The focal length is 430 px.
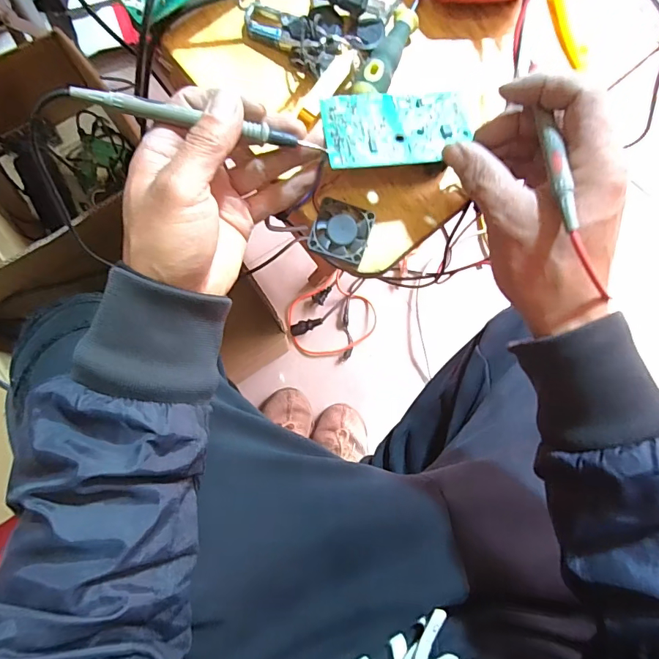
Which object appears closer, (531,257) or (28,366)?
(531,257)

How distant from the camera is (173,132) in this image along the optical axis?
25.4cm

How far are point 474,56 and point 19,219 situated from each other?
74.9 centimetres

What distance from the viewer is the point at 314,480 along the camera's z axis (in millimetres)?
352

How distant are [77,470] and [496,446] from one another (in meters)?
0.39

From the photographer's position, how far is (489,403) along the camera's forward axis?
467 mm

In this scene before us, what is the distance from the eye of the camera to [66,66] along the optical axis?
723 millimetres

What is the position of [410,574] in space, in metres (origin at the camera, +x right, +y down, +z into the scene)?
(0.065, 0.196, 0.342)

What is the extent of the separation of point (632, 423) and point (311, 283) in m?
0.65

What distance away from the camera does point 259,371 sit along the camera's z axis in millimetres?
814

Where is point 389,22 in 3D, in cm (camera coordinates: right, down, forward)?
(4.6, -23.6, 32.8)

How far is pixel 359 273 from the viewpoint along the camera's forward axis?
0.31 metres

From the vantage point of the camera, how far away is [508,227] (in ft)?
0.79

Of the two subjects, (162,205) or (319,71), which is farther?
(319,71)

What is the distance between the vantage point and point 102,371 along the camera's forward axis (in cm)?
24.6

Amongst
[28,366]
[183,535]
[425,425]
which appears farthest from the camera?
[425,425]

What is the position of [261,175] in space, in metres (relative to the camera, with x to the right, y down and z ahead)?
(-0.046, -0.103, 0.287)

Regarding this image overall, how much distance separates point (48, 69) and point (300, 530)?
0.84m

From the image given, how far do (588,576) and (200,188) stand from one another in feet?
1.04

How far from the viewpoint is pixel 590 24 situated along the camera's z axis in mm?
359

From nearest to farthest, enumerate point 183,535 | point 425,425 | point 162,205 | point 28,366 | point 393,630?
point 162,205
point 183,535
point 28,366
point 393,630
point 425,425

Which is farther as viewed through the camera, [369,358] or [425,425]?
[369,358]

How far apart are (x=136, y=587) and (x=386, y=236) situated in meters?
0.27
